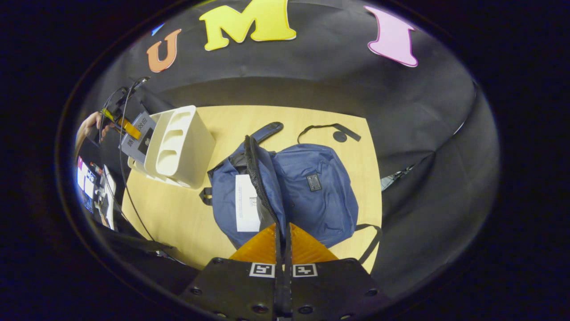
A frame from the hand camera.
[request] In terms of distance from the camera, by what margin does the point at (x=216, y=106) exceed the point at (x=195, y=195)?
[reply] 0.208 m
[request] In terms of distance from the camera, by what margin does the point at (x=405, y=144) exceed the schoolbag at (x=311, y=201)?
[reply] 0.165 m
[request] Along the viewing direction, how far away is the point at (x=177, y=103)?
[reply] 0.618 m
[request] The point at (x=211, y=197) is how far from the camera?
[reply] 0.439 m
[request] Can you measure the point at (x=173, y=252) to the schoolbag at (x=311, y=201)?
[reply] 0.560 m
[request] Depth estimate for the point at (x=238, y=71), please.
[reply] 0.415 m
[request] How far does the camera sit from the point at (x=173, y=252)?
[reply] 0.358 m
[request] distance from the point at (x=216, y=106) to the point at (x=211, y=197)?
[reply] 0.561 m
